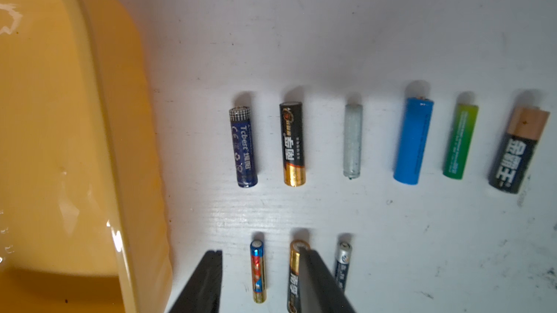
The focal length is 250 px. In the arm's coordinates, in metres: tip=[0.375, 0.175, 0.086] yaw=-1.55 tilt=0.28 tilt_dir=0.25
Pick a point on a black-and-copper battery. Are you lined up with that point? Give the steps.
Black-and-copper battery: pixel (290, 108)
Where the gripper would land: (265, 180)
Offset right in the image: about 0.014 m
Offset up in the image: about 0.047 m
Image right, in the arm's axes = (cos(yaw), sin(yaw)) = (cos(-1.55), sin(-1.55)) = (0.021, -1.000)
Image up, in the arm's axes = (-sin(yaw), cos(yaw)) = (1.000, 0.021)
Move = offset right * image right + offset up * image up = 0.014 * (0.021, -1.000) + 0.047 * (1.000, 0.021) = (0.047, -0.013) m
Target = tip + move = (0.375, 0.175) + (0.047, -0.013) = (0.422, 0.162) m
Length of the move = sqrt(0.047^2 + (-0.013)^2) = 0.049 m
Lined up (within 0.02 m)? 0.049 >= 0.02, so no
